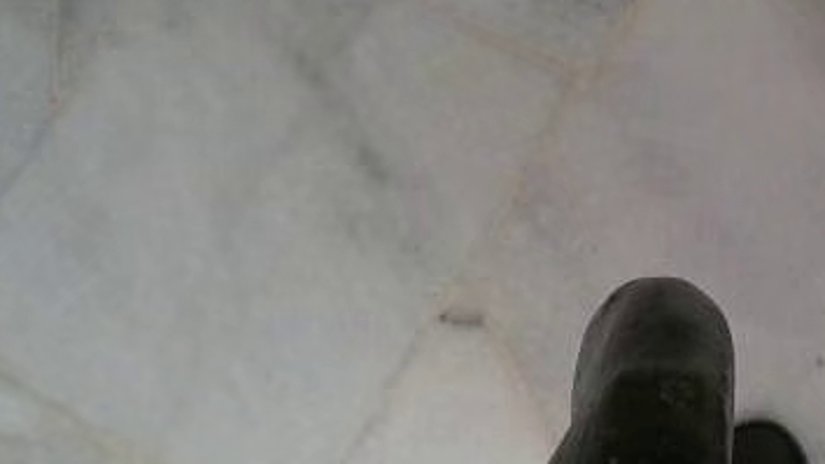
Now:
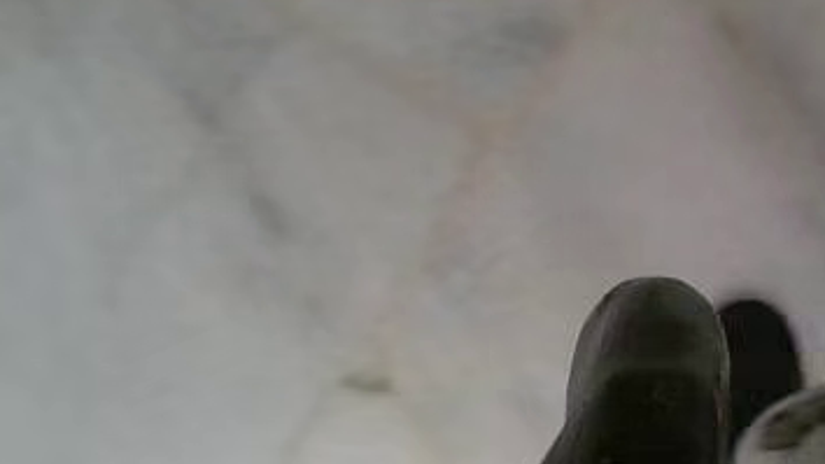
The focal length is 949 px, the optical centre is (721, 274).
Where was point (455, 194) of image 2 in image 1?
[542, 136]
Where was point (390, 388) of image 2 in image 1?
[484, 322]
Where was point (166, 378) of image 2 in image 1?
[276, 320]
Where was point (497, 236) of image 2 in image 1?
[582, 174]
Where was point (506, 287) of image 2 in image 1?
[592, 223]
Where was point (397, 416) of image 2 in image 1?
[490, 349]
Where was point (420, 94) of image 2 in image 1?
[508, 45]
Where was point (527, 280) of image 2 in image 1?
[611, 215]
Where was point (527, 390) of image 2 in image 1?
hidden
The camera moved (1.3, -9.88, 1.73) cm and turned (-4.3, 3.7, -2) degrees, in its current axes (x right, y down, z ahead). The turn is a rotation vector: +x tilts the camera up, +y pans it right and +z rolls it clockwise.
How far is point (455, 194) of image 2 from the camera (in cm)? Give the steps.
Match in image 1: (542, 136)
Lens distortion: small
Corrected for the turn = (542, 136) rotated by (4.3, -3.7, 2) degrees = (481, 52)
Shift in y = 52 - 194 = -142 px
Pixels from centre = 52 - 274 = -222 px
Depth = (focal length * move down - pixels from centre * move ahead) / shift = (949 * (-9.88) - (-222) * 1.73) / (-142) = (-9376.12 - (-384.06)) / (-142) = -8992.06 / (-142) = 63.3 cm
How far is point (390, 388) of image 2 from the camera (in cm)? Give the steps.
Match in image 1: (484, 322)
Lens distortion: small
Corrected for the turn = (484, 322) rotated by (4.3, -3.7, 2) degrees = (418, 241)
Shift in y = 241 - 388 = -147 px
Pixels from centre = 241 - 274 = -33 px
Depth = (focal length * move down - pixels from centre * move ahead) / shift = (949 * (-9.88) - (-33) * 1.73) / (-147) = (-9376.12 - (-57.09)) / (-147) = -9319.03 / (-147) = 63.4 cm
